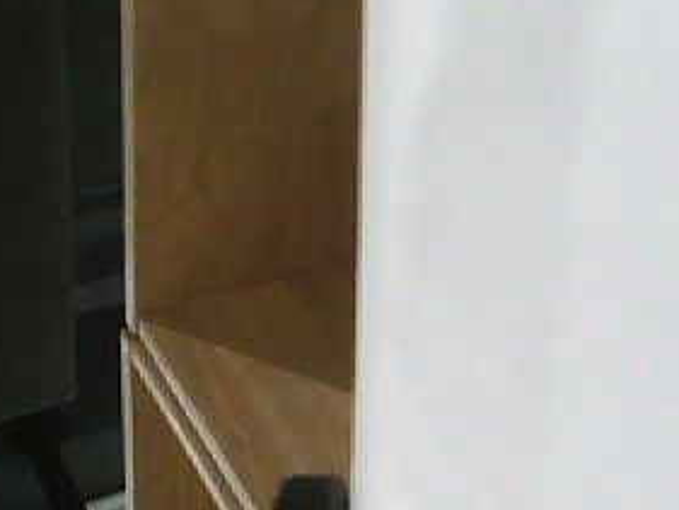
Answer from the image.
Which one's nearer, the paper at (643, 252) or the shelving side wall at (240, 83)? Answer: the paper
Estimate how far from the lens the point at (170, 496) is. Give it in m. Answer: about 0.731 m
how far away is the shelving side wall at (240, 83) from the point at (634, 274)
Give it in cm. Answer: about 61.8 cm
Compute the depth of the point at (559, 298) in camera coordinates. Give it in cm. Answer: about 7.0 cm
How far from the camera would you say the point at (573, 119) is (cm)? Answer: about 6.6 cm
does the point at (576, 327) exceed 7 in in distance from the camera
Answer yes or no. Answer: no
